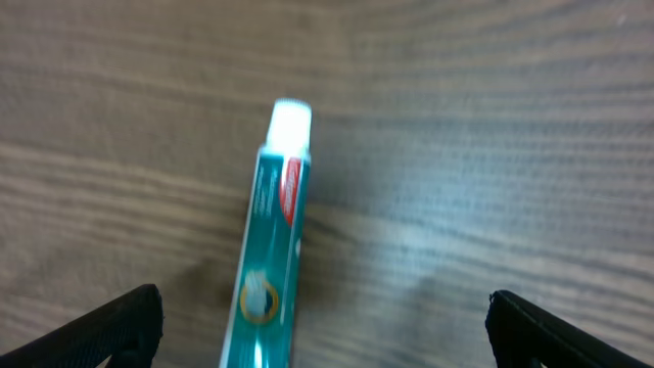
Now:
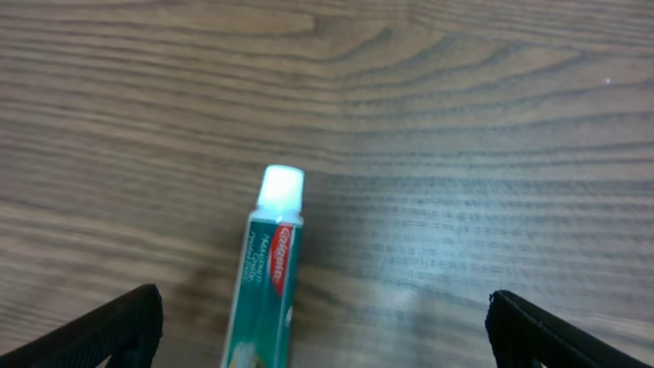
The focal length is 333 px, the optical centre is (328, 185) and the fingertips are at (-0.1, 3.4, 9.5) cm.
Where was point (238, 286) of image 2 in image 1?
[249, 219]
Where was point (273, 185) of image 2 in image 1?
[281, 120]
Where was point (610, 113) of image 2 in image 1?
[621, 53]
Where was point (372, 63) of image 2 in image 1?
[380, 4]
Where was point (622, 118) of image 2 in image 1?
[633, 57]
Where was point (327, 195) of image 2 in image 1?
[334, 137]
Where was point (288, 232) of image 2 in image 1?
[296, 167]
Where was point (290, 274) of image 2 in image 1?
[299, 208]
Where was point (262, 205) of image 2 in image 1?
[270, 141]
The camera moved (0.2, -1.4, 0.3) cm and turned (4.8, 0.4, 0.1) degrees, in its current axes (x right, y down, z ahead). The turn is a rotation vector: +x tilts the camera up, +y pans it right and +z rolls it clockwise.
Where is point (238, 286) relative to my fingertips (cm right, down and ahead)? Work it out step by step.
Match in image 1: (249, 219)
Lens distortion: small
Corrected for the turn = (249, 219) rotated by (-4.8, -0.4, -0.1) degrees = (246, 248)
Disparity in y = 248 - 286 = -38 px
Pixels from centre = 248 - 185 = 63 px
Depth = (focal length * move down - pixels from centre * move ahead) / disparity = (333 * (-1.4) - 63 * 0.3) / (-38) = (-466.2 - 18.9) / (-38) = -485.1 / (-38) = 12.8 cm
Right of the camera = (x - centre x) * depth / focal length = (238 - 328) * 12.8 / 333 = -3.5 cm
Down from the camera = (y - centre y) * depth / focal length = (286 - 185) * 12.8 / 333 = 3.9 cm
Offset = (right, down, depth) - fingertips = (-3.5, 3.9, 12.8) - (-0.1, 3.4, 9.5) = (-3.4, 0.5, 3.3) cm
Between the fingers? no
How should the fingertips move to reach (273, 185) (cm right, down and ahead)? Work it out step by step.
Match in image 1: (281, 120)
Lens distortion: small
Corrected for the turn = (281, 120) rotated by (-4.8, -0.4, -0.1) degrees = (279, 149)
Disparity in y = 149 - 185 = -36 px
Pixels from centre = 149 - 185 = -36 px
Depth = (focal length * move down - pixels from centre * move ahead) / disparity = (333 * (-1.4) - (-36) * 0.3) / (-36) = (-466.2 - (-10.8)) / (-36) = -455.4 / (-36) = 12.6 cm
Right of the camera = (x - centre x) * depth / focal length = (273 - 328) * 12.6 / 333 = -2.1 cm
Down from the camera = (y - centre y) * depth / focal length = (185 - 185) * 12.6 / 333 = 0.0 cm
Offset = (right, down, depth) - fingertips = (-2.1, 0.0, 12.6) - (-0.1, 3.4, 9.5) = (-2.0, -3.4, 3.1) cm
Between the fingers? no
